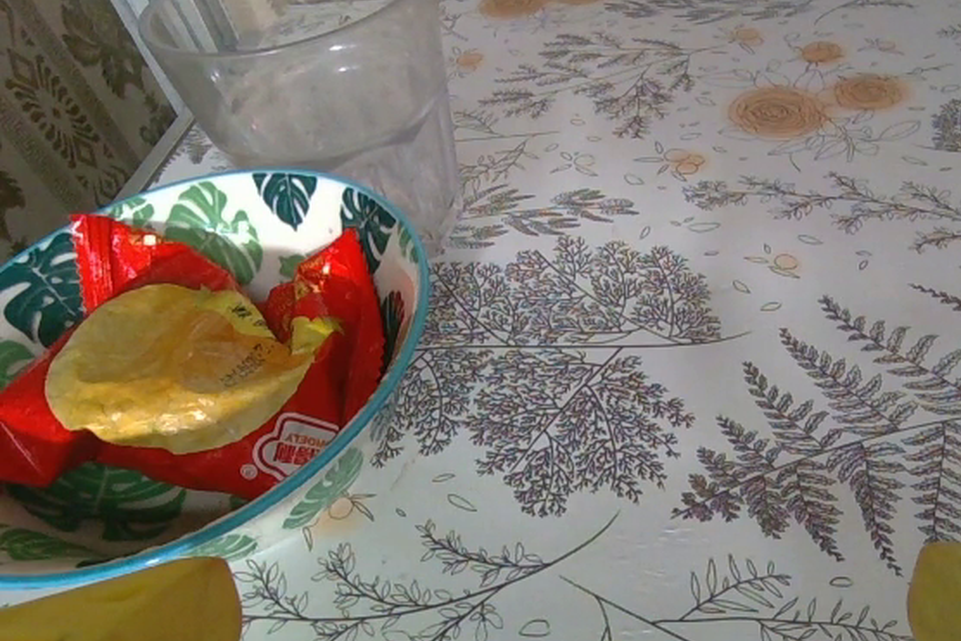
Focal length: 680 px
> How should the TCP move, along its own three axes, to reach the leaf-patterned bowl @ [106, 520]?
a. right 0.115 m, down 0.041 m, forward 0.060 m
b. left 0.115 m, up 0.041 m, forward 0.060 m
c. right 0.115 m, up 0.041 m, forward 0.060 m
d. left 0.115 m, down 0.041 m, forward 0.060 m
d.
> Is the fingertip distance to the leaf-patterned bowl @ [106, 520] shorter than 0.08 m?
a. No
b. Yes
a.
